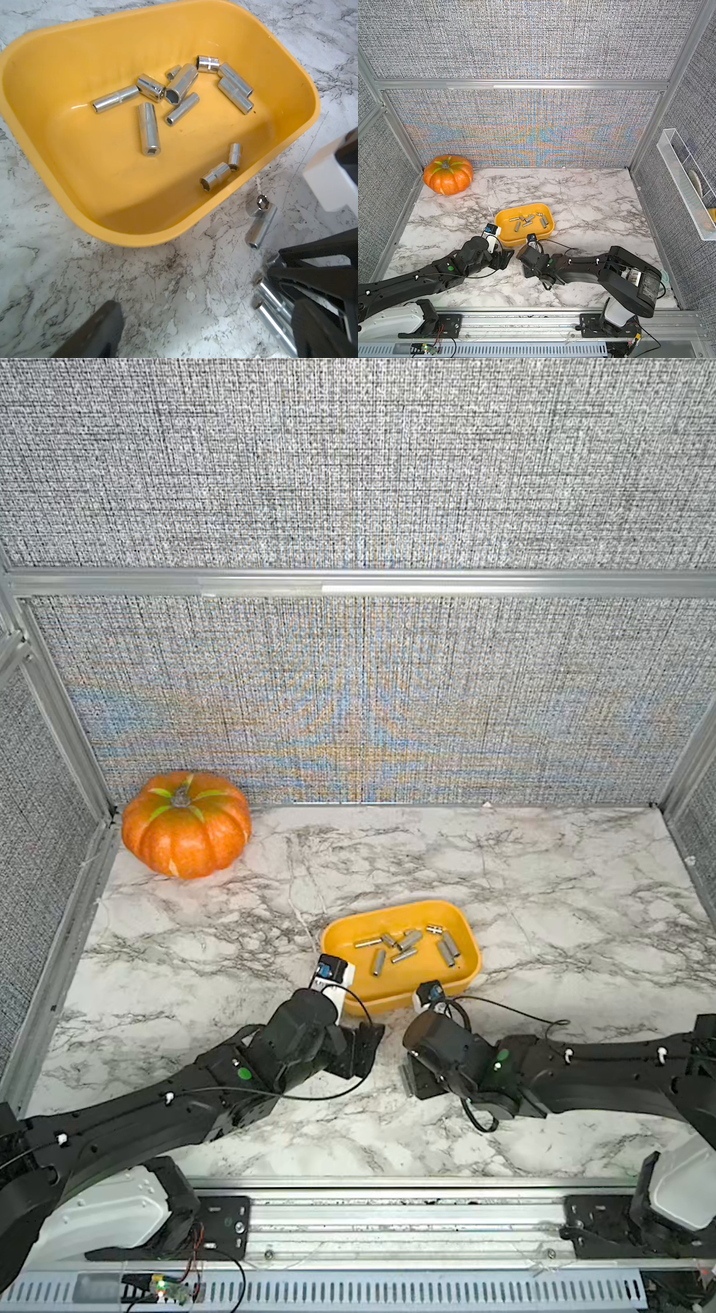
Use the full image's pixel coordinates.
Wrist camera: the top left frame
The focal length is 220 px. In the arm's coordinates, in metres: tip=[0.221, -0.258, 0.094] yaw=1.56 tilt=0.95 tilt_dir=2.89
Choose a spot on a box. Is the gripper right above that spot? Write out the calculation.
Box: at (97, 160)
Going straight down, the gripper lands at: (169, 303)
Offset right in the image ~ -0.068 m
Offset up in the image ~ 0.100 m
Image right, in the arm's axes = (cos(yaw), sin(yaw)) = (cos(1.56), sin(1.56)) = (0.011, 1.000)
Image up, in the arm's axes = (-sin(yaw), cos(yaw)) = (-1.000, 0.011)
Move = offset right * image right + offset up * image up = -0.068 * (0.011, 1.000) + 0.100 * (-1.000, 0.011) = (-0.101, -0.067) m
Goal = tip + move = (0.221, -0.258) + (-0.101, -0.067) = (0.120, -0.325) m
Length of the move = sqrt((-0.101)**2 + (-0.067)**2) = 0.121 m
Lined up (within 0.02 m)? 0.121 >= 0.02, so no
